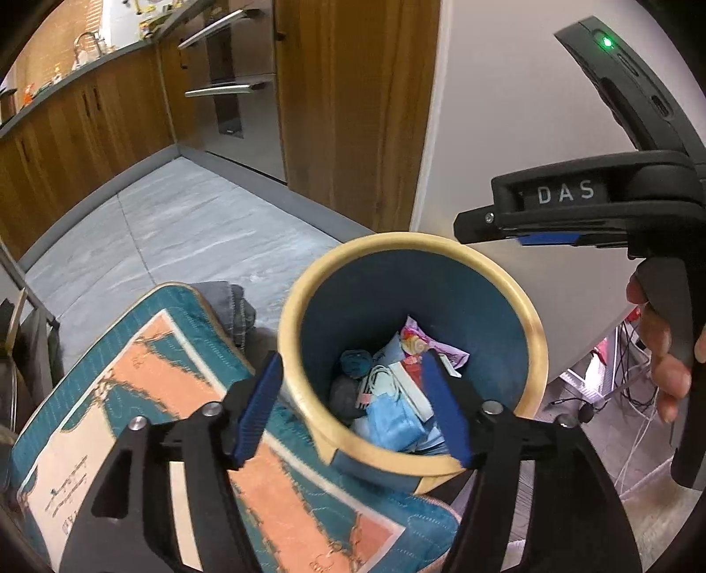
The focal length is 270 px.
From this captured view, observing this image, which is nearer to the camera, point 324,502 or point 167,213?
point 324,502

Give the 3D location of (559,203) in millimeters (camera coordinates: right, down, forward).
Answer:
(72, -30, 69)

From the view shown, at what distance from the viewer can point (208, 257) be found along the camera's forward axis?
2.216 ft

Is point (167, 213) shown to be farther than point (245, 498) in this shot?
Yes

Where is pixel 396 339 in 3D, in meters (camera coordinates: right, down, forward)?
(0.072, 0.077, 0.415)

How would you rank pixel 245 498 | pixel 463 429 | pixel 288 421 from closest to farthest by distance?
pixel 463 429 → pixel 245 498 → pixel 288 421

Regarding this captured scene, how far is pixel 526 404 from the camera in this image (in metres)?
0.18

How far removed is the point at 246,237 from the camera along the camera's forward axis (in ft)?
2.38

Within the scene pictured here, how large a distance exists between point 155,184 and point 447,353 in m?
1.43

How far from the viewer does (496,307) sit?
0.951ft

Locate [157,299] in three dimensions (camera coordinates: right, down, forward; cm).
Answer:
(-24.2, 1.3, 28.1)

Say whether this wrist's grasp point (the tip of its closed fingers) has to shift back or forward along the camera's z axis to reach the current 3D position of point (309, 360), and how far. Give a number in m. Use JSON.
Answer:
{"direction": "forward", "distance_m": 0.137}

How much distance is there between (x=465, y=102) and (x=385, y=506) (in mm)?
367

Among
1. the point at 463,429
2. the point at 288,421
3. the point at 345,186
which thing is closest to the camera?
the point at 463,429

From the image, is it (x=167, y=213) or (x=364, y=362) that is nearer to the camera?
(x=364, y=362)

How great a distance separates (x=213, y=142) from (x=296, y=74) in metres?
0.61

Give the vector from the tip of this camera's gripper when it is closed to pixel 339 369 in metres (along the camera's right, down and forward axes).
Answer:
(-0.016, 0.088, 0.275)

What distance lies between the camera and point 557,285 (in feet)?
0.81

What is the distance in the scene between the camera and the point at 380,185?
49.0 centimetres

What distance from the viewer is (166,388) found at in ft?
0.71

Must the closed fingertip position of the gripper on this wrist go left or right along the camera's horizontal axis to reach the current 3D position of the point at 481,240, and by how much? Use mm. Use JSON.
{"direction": "right", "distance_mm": 74}

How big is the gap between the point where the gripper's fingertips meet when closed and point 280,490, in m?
0.14

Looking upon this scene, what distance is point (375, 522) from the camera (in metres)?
0.15

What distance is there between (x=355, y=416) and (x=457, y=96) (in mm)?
419

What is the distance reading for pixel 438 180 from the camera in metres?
0.29

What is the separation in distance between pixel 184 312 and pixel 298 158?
0.47m

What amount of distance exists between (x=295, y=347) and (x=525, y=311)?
23.7 cm
